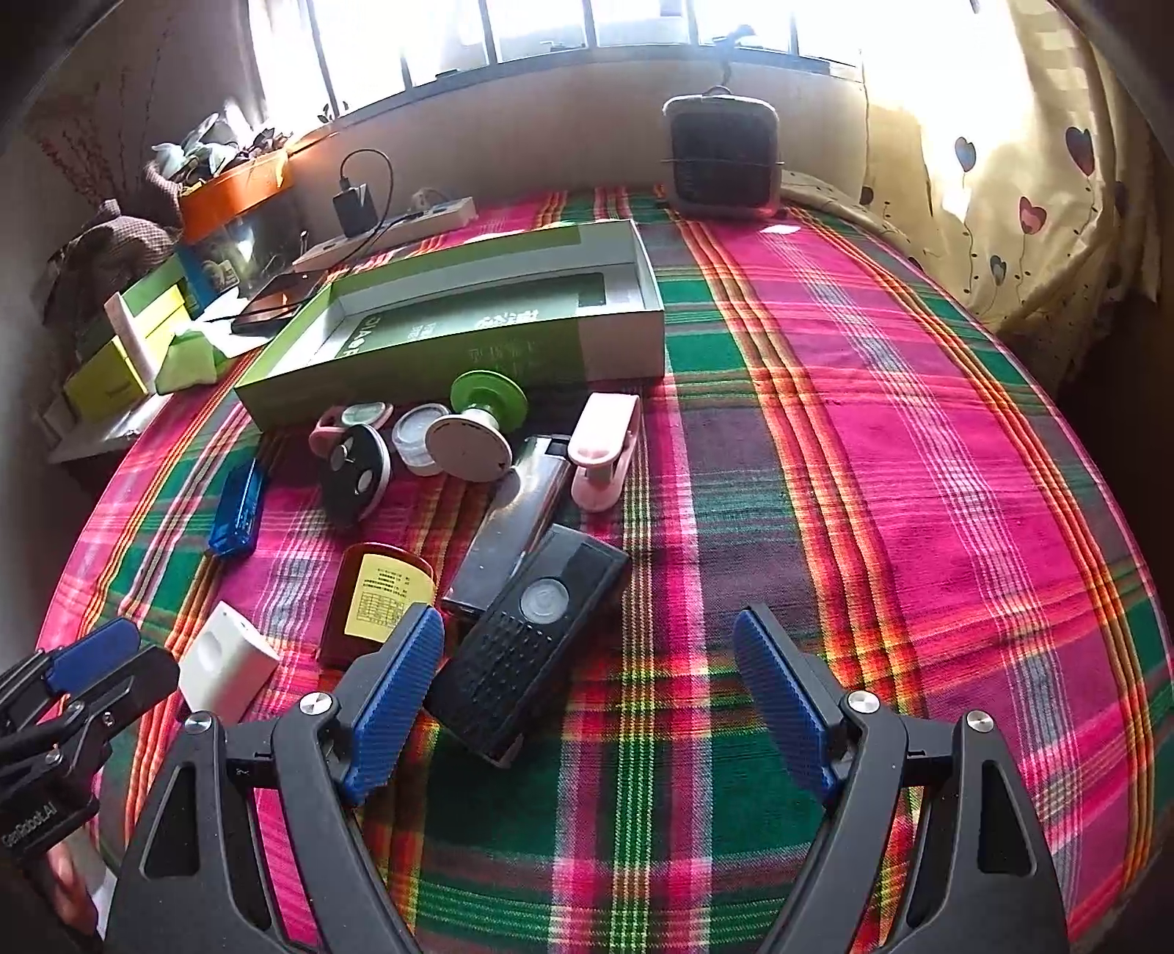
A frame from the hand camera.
For the round button @ <544, 601>, the width is 0.013m.
Depth comparison of the cloth @ <845, 459> and the round button @ <544, 601>: the farther is the cloth.
In the real scene, the round button @ <544, 601> and the box @ <560, 303> are separated by 0.208m, point to point.
The camera is separated from the box @ <560, 303> by 0.263m.
